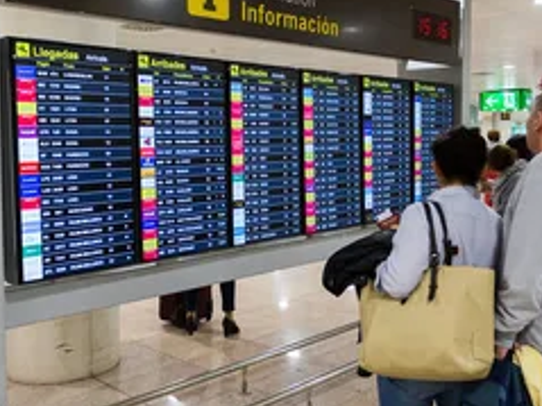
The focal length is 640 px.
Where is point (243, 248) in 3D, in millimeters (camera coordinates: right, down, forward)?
(-142, 224, 3231)

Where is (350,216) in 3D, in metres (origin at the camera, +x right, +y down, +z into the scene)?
(0.46, 0.07, 3.78)

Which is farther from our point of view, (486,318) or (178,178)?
(178,178)

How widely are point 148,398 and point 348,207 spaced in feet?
4.99

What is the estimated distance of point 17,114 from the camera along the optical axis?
229 centimetres

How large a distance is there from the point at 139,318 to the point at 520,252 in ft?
13.7

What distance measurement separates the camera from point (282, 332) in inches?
206

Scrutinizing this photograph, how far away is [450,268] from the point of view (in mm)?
2044

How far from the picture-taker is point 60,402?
3.85m

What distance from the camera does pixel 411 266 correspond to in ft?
6.75

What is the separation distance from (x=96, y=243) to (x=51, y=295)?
28 cm

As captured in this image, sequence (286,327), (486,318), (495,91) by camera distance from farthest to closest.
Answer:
1. (495,91)
2. (286,327)
3. (486,318)

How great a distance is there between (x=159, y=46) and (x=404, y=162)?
6600 mm

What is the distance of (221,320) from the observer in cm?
554

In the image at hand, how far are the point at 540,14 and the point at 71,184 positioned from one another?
783cm

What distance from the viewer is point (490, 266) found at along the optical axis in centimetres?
216

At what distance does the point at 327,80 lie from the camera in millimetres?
3532

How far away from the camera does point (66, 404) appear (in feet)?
12.5

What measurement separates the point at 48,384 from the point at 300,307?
253cm

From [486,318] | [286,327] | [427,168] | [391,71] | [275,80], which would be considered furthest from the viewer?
[391,71]

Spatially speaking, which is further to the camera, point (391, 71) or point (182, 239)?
point (391, 71)

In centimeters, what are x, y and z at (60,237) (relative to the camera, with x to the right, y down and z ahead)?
(-82, 13, 246)
